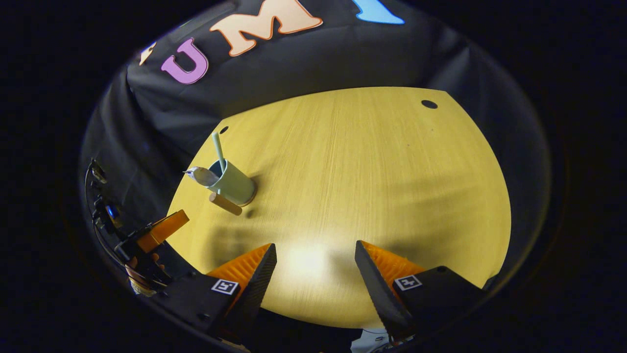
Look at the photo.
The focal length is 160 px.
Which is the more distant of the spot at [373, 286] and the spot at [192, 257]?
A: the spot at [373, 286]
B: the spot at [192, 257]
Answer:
B: the spot at [192, 257]
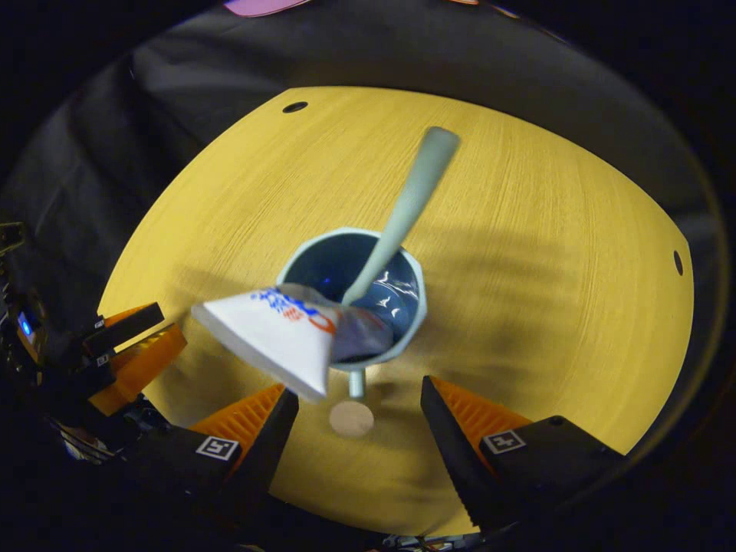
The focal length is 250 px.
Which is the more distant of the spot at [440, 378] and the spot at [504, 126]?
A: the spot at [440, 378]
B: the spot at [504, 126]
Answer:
B: the spot at [504, 126]
